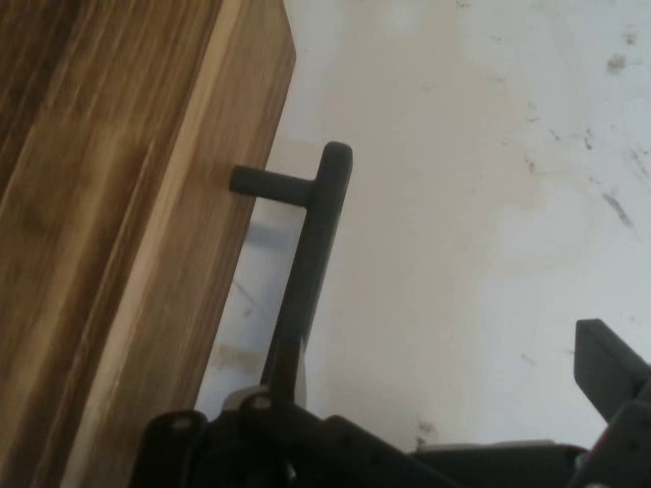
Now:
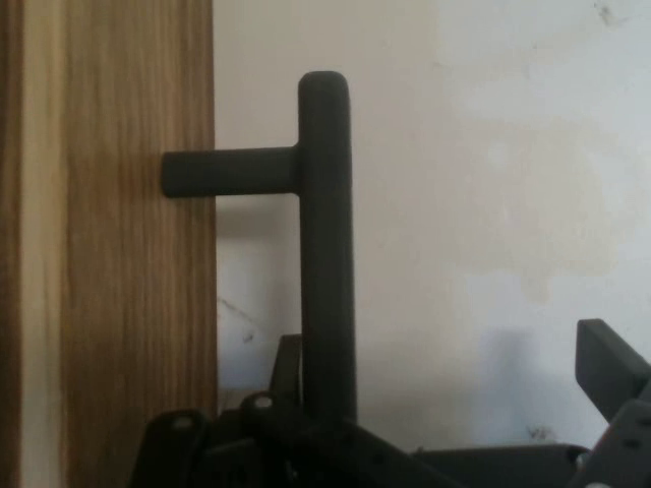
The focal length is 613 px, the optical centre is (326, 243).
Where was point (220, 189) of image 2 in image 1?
[263, 193]
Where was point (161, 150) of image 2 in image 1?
[235, 162]
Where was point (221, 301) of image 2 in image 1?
[234, 282]
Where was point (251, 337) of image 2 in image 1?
[250, 312]
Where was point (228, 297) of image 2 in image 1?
[240, 281]
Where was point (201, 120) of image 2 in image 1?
[259, 161]
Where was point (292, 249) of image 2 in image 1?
[292, 260]
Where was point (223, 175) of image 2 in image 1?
[267, 186]
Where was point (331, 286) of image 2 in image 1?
[311, 262]
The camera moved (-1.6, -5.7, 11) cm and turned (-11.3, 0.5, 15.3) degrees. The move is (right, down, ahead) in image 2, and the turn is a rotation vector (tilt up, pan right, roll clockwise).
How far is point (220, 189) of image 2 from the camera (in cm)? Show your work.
In image 1: (263, 193)
Lens distortion: small
With the camera's turn undone = (263, 193) rotated by (11.3, -0.5, -15.3) degrees = (228, 89)
Disparity in y = 89 - 189 = -100 px
Pixels from centre = 89 - 243 = -154 px
Depth = (focal length * move down - pixels from centre * move ahead) / disparity = (613 * (-5.7) - (-154) * 11) / (-100) = (-3494.1 - (-1694)) / (-100) = -1800.1 / (-100) = 18.0 cm
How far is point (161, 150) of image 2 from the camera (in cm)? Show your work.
In image 1: (235, 162)
Lens distortion: small
With the camera's turn undone = (235, 162) rotated by (11.3, -0.5, -15.3) degrees = (190, 65)
Disparity in y = 65 - 150 = -85 px
Pixels from centre = 65 - 243 = -178 px
Depth = (focal length * move down - pixels from centre * move ahead) / disparity = (613 * (-5.7) - (-178) * 11) / (-85) = (-3494.1 - (-1958)) / (-85) = -1536.1 / (-85) = 18.1 cm
